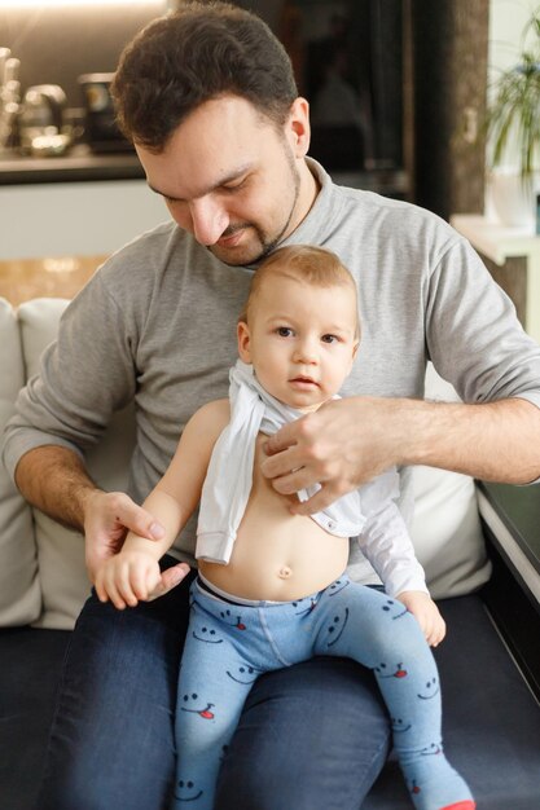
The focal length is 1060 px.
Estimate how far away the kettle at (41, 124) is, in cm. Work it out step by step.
Endpoints: (44, 84), (44, 156)
Actual size ≈ 29.4 cm
Size in pixels = 156 − 84 = 72 px
Depth = focal length × actual size ÷ size in pixels = 1060 × 29.4 ÷ 72 = 432.8 cm
